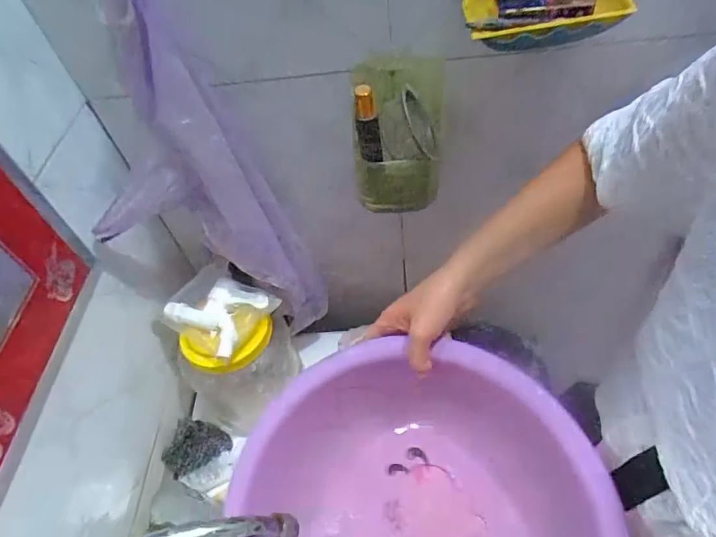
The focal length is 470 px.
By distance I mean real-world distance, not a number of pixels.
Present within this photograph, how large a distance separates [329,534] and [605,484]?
0.936 ft

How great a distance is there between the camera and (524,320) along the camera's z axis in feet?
1.391

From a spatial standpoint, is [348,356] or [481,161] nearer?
[348,356]

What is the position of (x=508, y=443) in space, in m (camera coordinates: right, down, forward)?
(0.153, 0.178, 0.477)

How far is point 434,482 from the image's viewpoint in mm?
508

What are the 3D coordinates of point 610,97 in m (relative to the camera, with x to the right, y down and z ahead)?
(0.279, -0.189, 0.511)

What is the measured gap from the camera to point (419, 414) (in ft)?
1.716

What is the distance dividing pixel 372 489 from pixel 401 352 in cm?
17.2

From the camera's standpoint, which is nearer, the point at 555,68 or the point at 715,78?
the point at 715,78

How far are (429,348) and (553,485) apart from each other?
174 millimetres

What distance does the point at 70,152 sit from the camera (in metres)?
0.474

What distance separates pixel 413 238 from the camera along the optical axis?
25.41 inches

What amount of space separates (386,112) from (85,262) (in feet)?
1.046

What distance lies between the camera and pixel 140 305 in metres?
0.567

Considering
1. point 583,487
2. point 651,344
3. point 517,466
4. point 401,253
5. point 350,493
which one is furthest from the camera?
point 401,253

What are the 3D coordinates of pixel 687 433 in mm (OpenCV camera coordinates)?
(206, 103, 288)

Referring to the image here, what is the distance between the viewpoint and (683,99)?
0.927 ft

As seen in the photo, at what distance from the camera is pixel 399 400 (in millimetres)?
525

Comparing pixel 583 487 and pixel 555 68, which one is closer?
pixel 583 487

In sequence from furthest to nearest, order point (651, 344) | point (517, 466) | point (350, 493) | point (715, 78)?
point (350, 493) > point (517, 466) > point (651, 344) > point (715, 78)

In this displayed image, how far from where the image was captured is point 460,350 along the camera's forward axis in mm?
436

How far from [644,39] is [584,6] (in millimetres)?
142

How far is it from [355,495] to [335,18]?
1.639 ft
